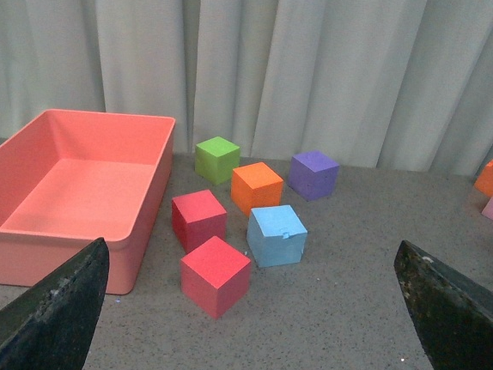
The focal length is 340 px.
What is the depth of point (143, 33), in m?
0.61
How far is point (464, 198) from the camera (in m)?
0.64
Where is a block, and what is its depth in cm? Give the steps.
Pixel: (215, 271)
Endpoints: (192, 251), (239, 299)
Size in pixels = sqrt((239 - 192)^2 + (299 - 251)^2) = 67 px
Real size: about 8.2 cm
Distance = focal length * real size / size in pixels = 340 * 8.2 / 67 = 41.6 cm
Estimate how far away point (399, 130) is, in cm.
68.7
